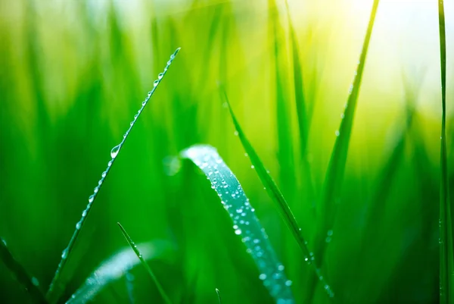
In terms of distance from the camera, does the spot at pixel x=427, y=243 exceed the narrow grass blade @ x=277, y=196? yes
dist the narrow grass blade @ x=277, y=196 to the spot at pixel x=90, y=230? approx 89 millimetres
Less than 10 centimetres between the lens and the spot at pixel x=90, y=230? no
